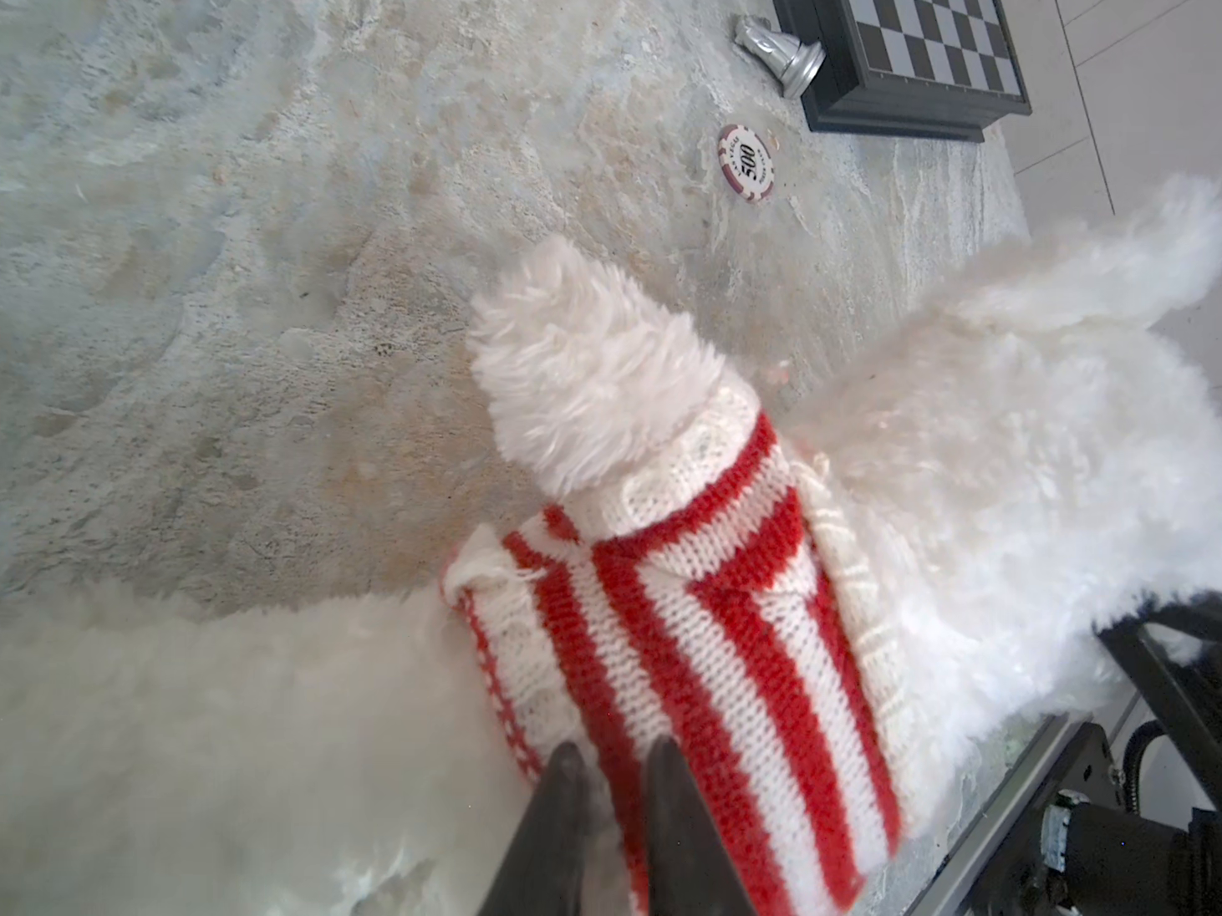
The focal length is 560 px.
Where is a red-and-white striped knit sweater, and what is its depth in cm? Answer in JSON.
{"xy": [654, 618], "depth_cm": 9.5}
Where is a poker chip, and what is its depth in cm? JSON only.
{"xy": [744, 155], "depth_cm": 31.3}
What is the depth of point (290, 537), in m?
0.174
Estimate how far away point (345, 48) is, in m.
0.206
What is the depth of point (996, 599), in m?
0.113
